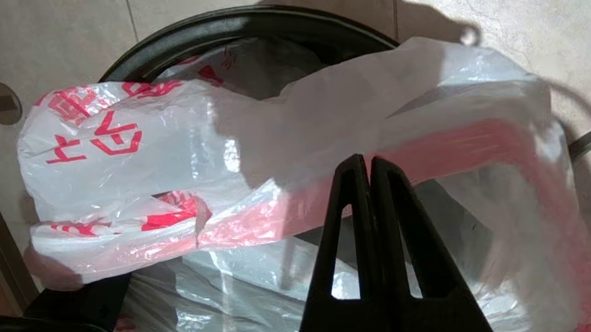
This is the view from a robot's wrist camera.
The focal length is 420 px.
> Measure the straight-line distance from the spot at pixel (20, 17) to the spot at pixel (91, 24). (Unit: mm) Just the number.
91
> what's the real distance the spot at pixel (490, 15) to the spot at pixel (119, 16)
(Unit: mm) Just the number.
414
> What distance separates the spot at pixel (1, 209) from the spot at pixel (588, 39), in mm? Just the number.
814
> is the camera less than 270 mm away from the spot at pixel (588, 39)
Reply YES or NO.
NO
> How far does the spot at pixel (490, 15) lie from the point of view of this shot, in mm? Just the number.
416
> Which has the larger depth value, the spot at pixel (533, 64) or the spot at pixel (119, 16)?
spot at pixel (119, 16)
